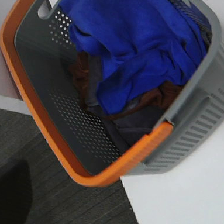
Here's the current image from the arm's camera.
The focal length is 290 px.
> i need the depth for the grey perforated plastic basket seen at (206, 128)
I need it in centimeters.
About 43 cm.
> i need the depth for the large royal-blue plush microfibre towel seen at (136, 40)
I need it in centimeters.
About 52 cm.
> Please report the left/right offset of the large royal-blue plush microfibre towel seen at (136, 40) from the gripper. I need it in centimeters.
Left 1 cm.
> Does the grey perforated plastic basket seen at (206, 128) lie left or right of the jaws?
Right.
